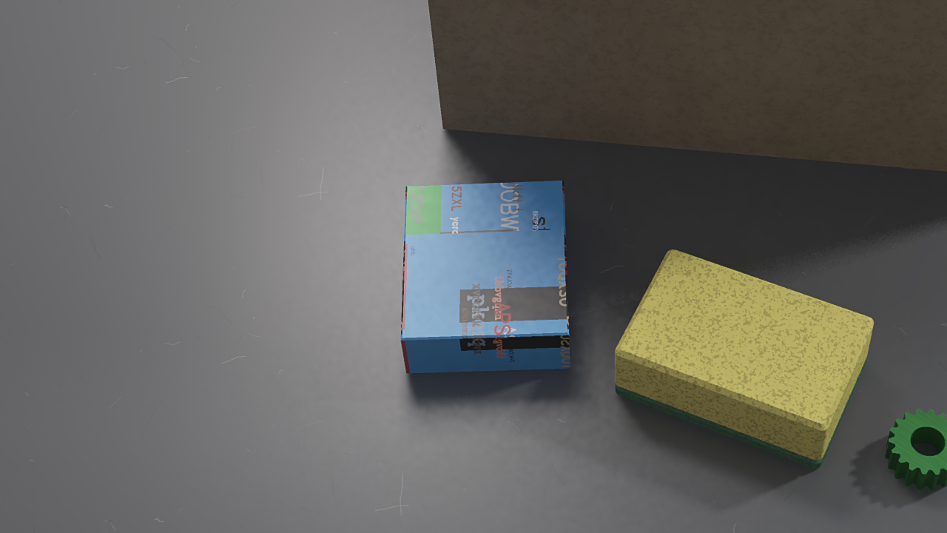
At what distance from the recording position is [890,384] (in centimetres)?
77.2

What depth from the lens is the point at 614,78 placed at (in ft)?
2.707

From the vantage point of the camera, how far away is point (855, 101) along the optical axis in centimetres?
81.1

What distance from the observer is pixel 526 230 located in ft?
2.622

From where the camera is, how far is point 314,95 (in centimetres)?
89.2

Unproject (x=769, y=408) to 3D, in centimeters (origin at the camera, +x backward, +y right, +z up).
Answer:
(-73.1, 12.0, -5.7)

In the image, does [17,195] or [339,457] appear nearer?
[339,457]

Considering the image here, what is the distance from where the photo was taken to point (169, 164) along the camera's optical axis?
0.871 m

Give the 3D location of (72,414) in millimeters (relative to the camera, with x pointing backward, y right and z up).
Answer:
(-789, -176, -65)

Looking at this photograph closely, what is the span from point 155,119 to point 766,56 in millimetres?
301

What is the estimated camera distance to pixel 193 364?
0.801 metres

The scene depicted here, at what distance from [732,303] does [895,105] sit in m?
0.128

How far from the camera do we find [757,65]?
0.803 m

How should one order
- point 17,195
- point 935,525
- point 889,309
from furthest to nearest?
point 17,195 → point 889,309 → point 935,525

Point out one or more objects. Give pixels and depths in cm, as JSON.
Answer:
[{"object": "sponge", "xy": [743, 357], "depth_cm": 74.5}, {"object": "box", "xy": [484, 277], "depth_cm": 78.5}]

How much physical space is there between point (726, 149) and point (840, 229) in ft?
0.223

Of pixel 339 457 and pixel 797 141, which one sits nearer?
pixel 339 457

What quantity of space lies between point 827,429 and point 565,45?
0.695 feet
